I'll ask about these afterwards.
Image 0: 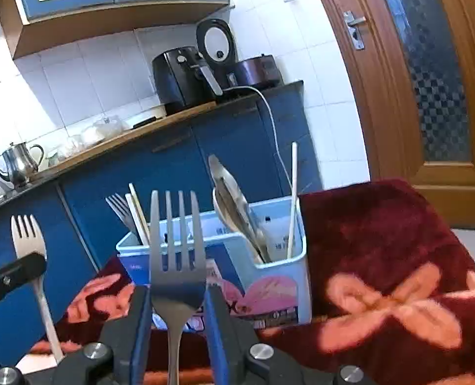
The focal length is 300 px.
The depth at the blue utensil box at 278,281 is 26.4 centimetres.
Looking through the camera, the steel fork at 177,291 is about 12.2 centimetres away.
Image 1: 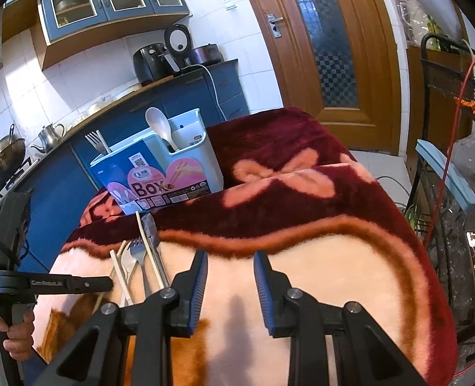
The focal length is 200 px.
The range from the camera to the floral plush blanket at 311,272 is 14.9 centimetres.
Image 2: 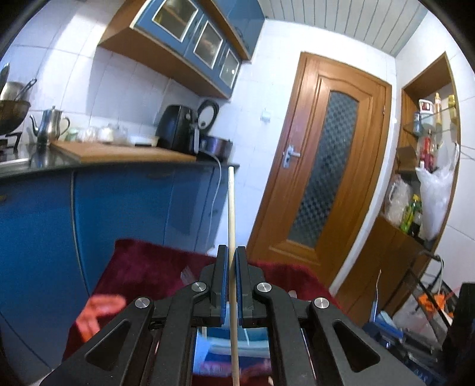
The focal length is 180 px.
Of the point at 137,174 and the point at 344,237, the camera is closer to the point at 137,174.
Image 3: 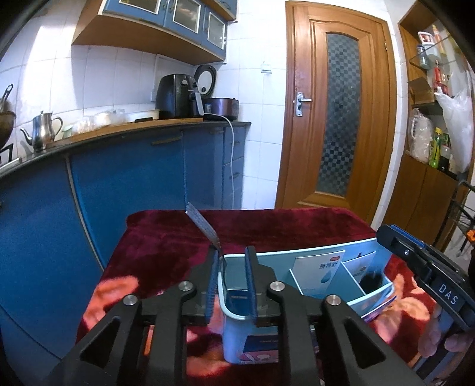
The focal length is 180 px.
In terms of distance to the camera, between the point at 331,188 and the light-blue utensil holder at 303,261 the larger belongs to the point at 331,188.
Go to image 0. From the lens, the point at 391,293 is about 29.1 centimetres away.
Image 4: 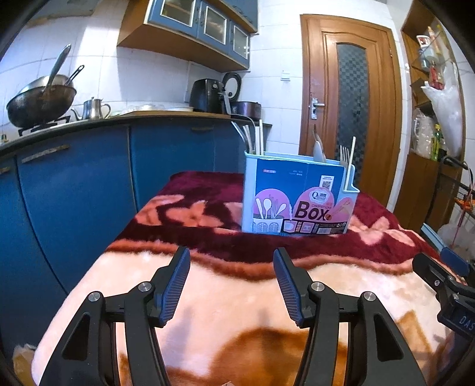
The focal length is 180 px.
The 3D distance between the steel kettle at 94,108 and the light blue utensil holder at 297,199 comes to 96.1 centimetres.
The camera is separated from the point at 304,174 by 21.9 centimetres.
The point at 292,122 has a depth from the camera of 136.4 centimetres.
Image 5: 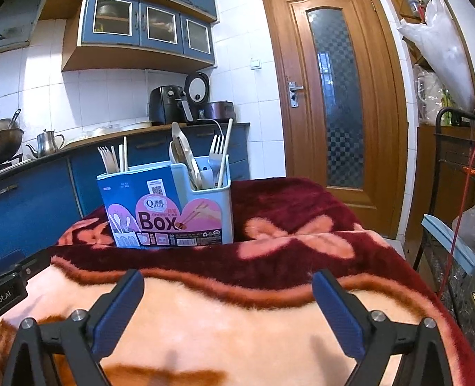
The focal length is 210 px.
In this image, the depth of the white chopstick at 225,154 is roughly 29.3 centimetres.
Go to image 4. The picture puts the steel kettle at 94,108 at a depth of 60.6 centimetres.
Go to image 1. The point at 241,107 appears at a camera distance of 142.3 centimetres.
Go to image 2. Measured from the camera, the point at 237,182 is 151.0 centimetres away.
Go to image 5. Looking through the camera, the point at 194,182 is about 29.5 centimetres away.
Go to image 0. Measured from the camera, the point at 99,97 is 121.2 centimetres away.
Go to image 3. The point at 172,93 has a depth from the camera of 82.4 centimetres.
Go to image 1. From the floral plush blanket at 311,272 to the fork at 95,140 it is 37.8 centimetres.
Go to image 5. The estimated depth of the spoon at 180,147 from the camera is 29.6 centimetres.
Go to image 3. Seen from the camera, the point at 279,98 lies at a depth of 115.2 centimetres.
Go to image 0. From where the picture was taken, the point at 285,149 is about 135.9 centimetres away.
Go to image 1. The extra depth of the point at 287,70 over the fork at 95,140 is 86.1 centimetres.
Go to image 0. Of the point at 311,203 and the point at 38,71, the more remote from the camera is the point at 38,71.
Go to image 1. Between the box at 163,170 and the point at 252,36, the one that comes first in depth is the box at 163,170.
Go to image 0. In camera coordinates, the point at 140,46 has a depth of 135.8 centimetres.
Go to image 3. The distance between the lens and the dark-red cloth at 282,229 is 37.2 centimetres.
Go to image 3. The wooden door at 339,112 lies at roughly 101.7 centimetres from the camera.
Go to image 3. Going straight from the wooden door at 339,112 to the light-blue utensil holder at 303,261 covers 129.2 centimetres.
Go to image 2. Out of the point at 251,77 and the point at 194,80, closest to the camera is the point at 194,80.
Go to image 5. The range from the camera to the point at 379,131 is 109.0 centimetres.
